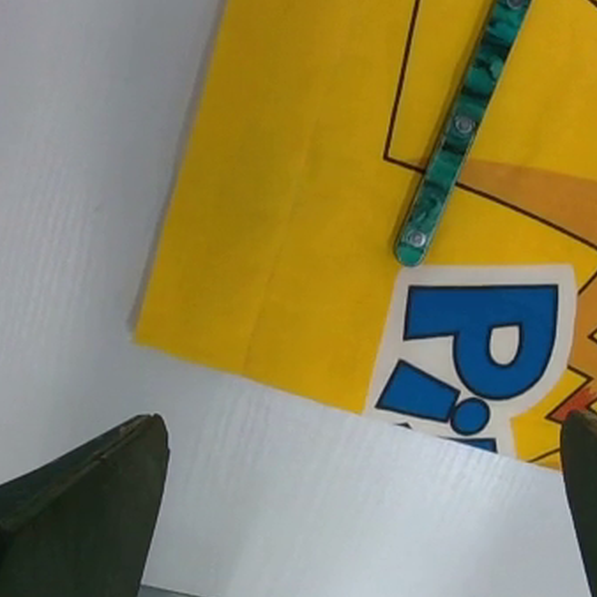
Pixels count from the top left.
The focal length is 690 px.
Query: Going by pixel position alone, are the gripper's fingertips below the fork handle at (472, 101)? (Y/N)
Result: Y
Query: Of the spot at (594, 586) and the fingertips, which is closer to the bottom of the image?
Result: the spot at (594, 586)
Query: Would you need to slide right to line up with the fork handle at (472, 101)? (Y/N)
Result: Y
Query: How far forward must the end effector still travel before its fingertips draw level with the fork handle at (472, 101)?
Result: 15.0 centimeters
